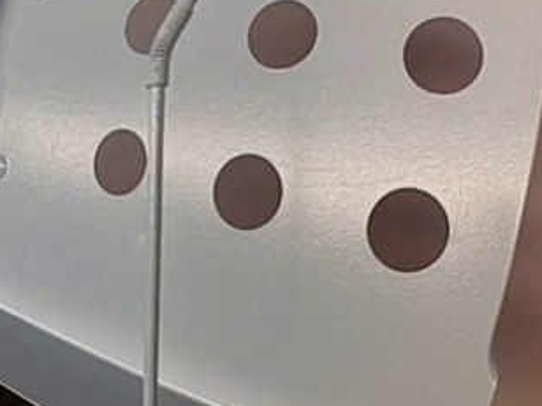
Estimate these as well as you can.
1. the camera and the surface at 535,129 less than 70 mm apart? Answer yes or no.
no
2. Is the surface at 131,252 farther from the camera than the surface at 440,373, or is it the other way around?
surface at 131,252
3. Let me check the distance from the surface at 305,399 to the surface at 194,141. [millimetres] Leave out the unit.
75
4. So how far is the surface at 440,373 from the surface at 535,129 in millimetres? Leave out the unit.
60
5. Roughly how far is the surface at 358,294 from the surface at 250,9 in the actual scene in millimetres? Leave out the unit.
81
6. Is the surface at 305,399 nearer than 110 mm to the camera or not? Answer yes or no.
no
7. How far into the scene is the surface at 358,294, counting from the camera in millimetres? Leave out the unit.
142
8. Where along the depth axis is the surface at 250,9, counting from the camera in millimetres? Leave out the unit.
158
